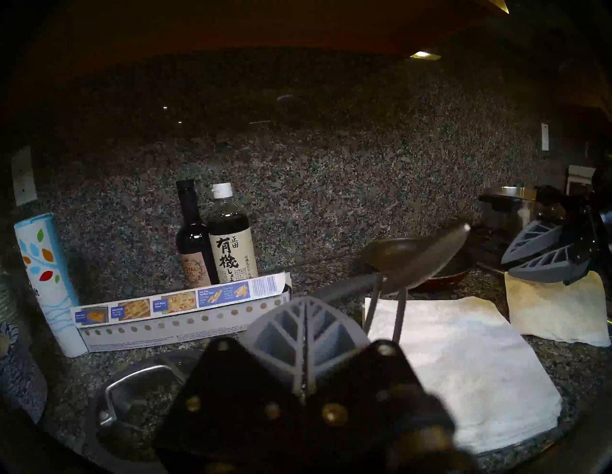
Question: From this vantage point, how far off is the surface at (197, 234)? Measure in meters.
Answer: 0.38 m

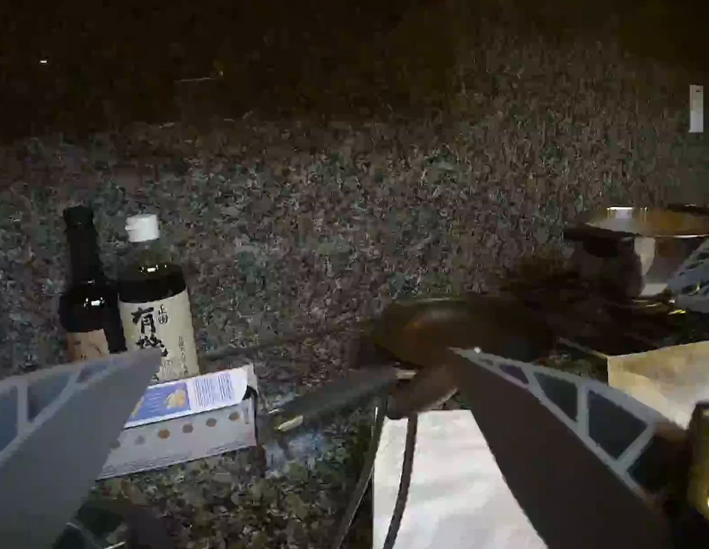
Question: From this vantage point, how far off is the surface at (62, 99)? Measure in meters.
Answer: 0.39 m

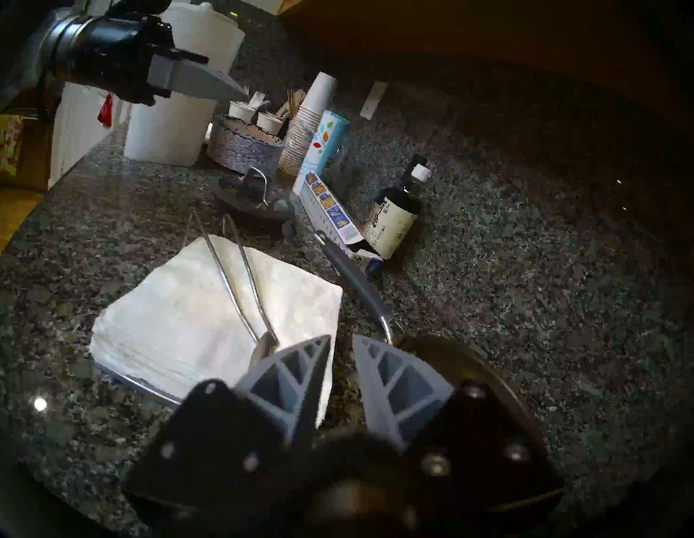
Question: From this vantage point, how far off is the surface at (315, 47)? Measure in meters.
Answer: 0.94 m

